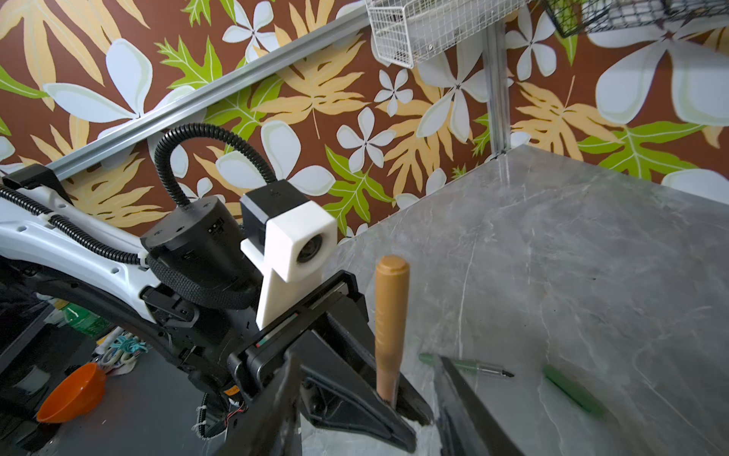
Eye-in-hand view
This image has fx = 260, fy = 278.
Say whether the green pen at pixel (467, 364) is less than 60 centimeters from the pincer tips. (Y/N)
Y

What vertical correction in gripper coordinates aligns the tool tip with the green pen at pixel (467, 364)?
down by 22.9 centimeters

